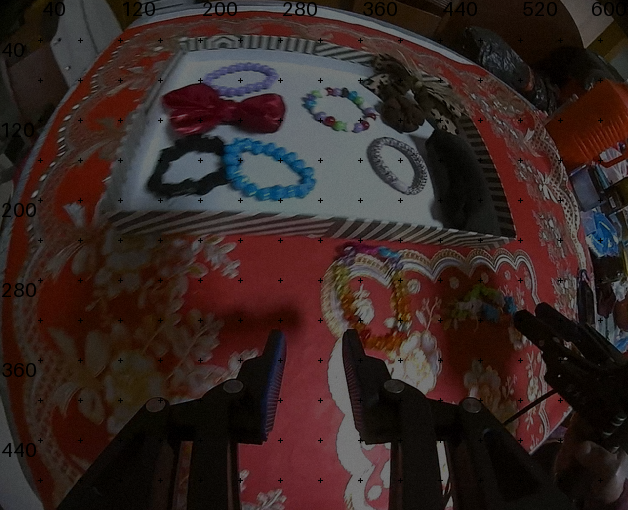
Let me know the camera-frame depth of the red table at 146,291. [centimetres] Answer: 14.4
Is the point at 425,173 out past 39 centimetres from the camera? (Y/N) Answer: N.
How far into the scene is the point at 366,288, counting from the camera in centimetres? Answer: 18.0
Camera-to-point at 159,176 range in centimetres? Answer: 15.8
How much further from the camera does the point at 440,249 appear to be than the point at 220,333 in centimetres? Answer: 5.8
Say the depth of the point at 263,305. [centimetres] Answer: 16.0
